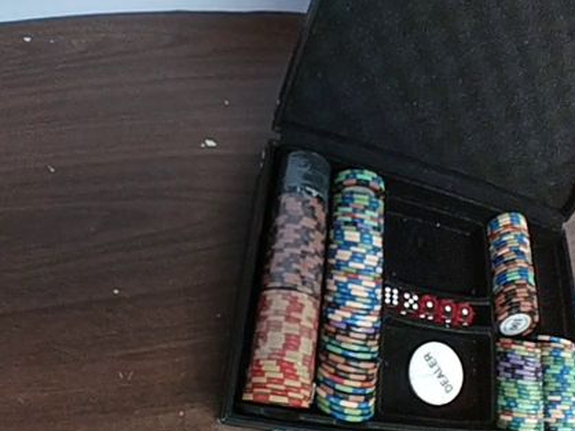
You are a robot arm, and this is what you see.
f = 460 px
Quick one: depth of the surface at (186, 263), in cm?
31.5 cm, roughly.

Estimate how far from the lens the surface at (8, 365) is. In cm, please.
Looks like 24.6 cm.

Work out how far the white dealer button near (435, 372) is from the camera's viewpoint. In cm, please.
Around 31.4 cm.

